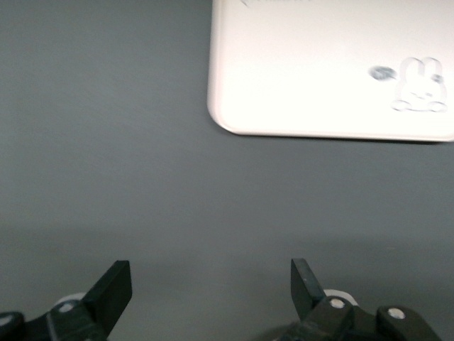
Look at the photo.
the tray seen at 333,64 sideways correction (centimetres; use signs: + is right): +13.4
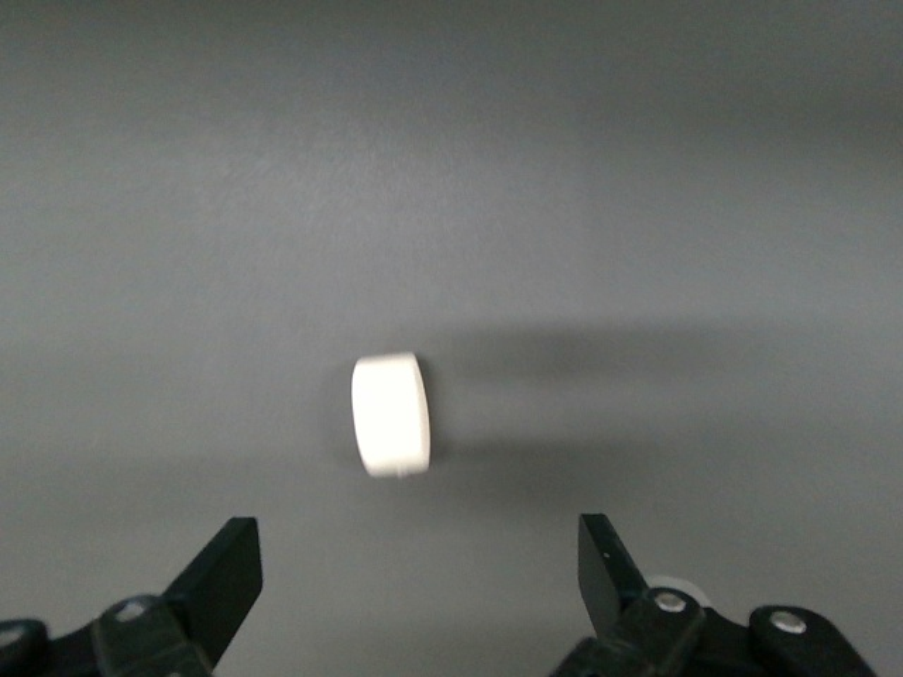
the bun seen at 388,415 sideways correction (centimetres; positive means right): -2.4
